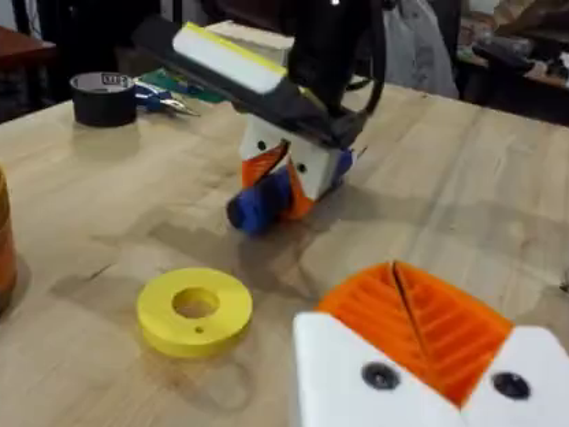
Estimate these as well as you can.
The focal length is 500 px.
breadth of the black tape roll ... 8.0 centimeters
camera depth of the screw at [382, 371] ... 11.8 centimeters
